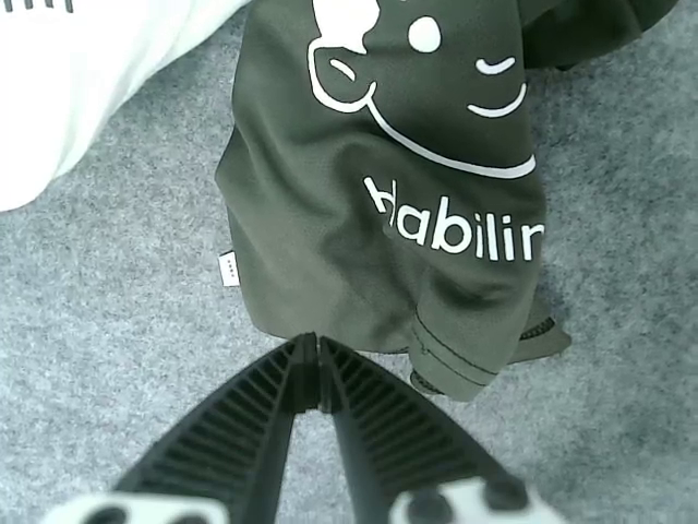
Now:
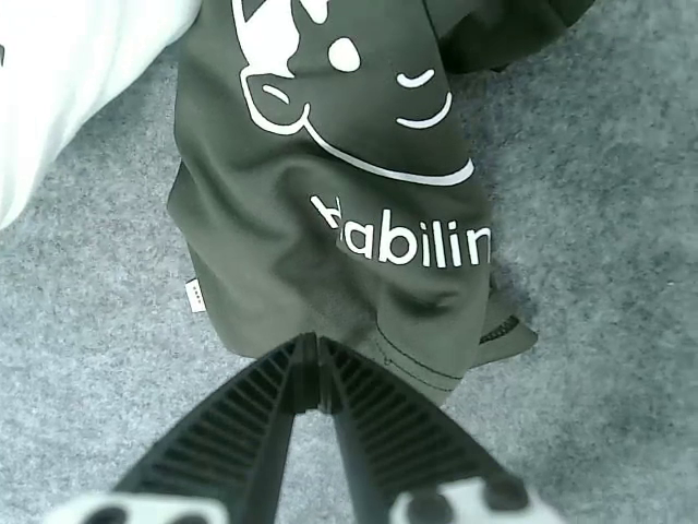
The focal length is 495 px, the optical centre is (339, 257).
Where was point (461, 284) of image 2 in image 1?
[513, 278]
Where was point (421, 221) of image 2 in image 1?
[476, 212]
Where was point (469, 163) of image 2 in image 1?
[532, 158]
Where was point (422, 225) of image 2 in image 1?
[477, 216]
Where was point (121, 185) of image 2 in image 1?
[165, 149]
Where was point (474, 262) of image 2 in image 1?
[528, 258]
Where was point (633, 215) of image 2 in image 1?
[674, 228]
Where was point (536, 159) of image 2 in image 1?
[586, 163]
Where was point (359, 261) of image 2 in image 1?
[408, 247]
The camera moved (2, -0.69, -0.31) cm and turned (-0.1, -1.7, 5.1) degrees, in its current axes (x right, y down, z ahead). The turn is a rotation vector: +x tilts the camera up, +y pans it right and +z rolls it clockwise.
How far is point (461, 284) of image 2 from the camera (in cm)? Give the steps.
In image 1: (513, 278)
Lens distortion: small
Corrected for the turn = (513, 278) rotated by (0.1, 1.7, -5.1) degrees = (531, 261)
Parallax in x = 531 − 461 = 70 px
Pixels from centre = 531 − 339 = 192 px
Depth = (focal length × move right − pixels from centre × move ahead) / parallax = (495 × 2 − 192 × (-0.31)) / 70 = (990 − (-59.52)) / 70 = 1049.52 / 70 = 15.0 cm
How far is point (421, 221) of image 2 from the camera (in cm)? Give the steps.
In image 1: (476, 212)
Lens distortion: small
Corrected for the turn = (476, 212) rotated by (0.1, 1.7, -5.1) degrees = (487, 198)
Parallax in x = 487 − 421 = 66 px
Pixels from centre = 487 − 339 = 148 px
Depth = (focal length × move right − pixels from centre × move ahead) / parallax = (495 × 2 − 148 × (-0.31)) / 66 = (990 − (-45.88)) / 66 = 1035.88 / 66 = 15.7 cm
